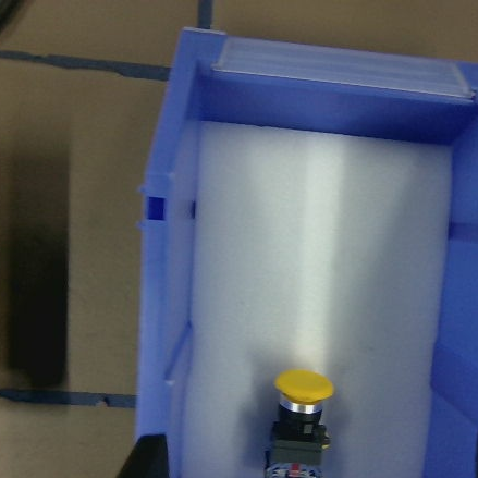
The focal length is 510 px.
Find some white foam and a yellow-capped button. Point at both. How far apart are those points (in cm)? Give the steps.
White foam: at (321, 229), depth ≈ 34.5 cm
Yellow-capped button: at (305, 387), depth ≈ 32.6 cm
Difference across the image ≈ 10.3 cm
Depth difference = 34.5 − 32.6 = 1.9 cm
Total distance = √(difference across the image² + depth difference²) = √(10.3² + 1.9²) = 10.5 cm
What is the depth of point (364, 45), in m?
0.364
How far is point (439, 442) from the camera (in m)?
0.349
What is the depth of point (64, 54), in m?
0.349
